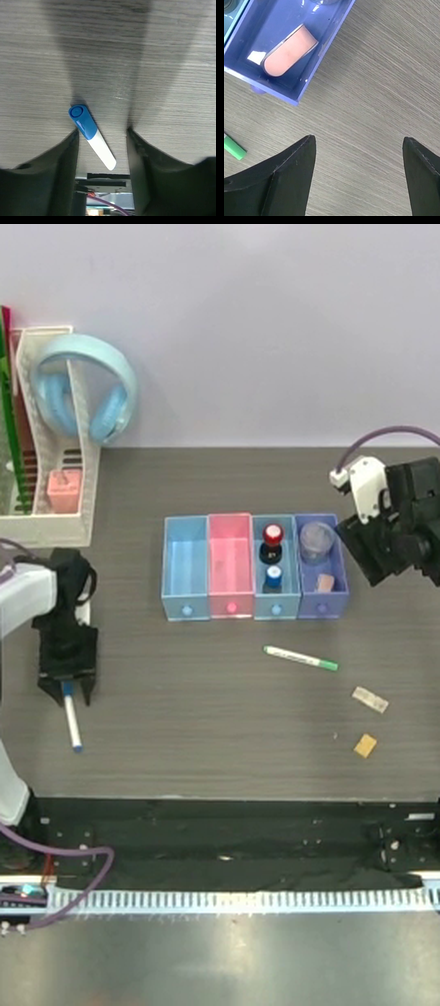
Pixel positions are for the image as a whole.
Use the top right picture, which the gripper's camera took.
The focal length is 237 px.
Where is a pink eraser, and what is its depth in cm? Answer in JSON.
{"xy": [290, 51], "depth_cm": 24.0}
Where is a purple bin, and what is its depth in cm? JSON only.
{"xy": [259, 83], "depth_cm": 20.3}
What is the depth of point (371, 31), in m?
0.299
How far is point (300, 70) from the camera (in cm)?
28.3
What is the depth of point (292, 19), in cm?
27.1
